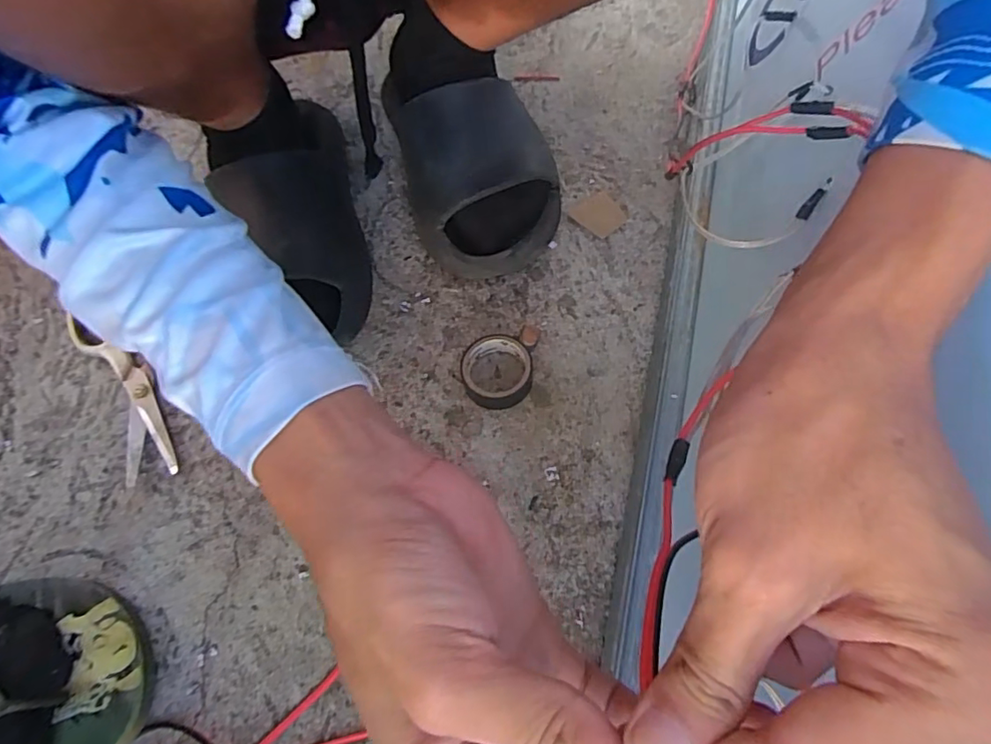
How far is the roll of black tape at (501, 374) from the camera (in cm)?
39.9
